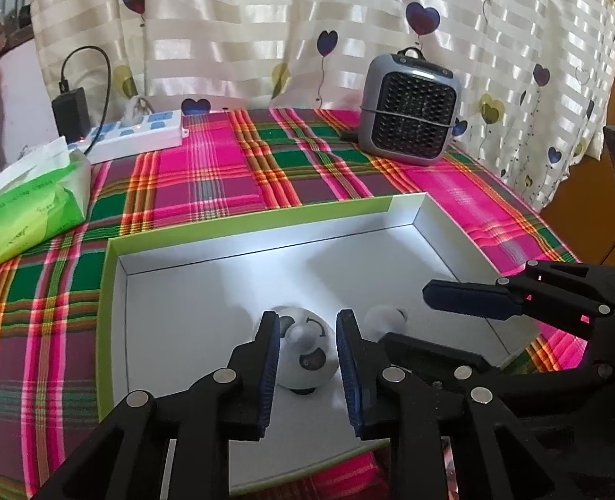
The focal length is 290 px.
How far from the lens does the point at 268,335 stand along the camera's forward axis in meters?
0.101

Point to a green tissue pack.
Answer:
(31, 208)

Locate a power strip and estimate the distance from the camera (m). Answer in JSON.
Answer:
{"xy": [137, 137], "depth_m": 0.285}

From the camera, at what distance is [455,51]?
38.9cm

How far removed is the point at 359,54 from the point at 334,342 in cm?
44.9

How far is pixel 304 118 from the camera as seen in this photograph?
0.417 meters

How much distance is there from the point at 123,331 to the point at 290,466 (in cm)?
11.8

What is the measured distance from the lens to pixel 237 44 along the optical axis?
0.329 metres

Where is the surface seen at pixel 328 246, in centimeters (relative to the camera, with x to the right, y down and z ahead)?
(1.5, -0.3, 21.6)

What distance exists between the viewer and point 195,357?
0.144m

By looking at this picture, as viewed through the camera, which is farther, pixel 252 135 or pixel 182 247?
pixel 252 135

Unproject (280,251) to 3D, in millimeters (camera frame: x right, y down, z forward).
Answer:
(-19, 1, 207)

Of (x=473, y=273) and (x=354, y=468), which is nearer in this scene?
(x=354, y=468)

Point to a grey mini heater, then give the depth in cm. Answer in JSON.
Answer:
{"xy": [411, 118], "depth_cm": 29.5}

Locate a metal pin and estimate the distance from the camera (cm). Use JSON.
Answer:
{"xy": [383, 316], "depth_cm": 15.3}

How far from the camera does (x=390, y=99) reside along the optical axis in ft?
0.947

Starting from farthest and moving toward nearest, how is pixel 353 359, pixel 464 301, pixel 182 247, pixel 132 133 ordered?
pixel 132 133, pixel 182 247, pixel 464 301, pixel 353 359

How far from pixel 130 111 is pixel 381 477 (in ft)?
1.425

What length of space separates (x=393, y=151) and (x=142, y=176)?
28.9 cm

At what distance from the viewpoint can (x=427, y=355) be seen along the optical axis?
11.3cm

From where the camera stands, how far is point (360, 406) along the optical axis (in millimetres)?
71
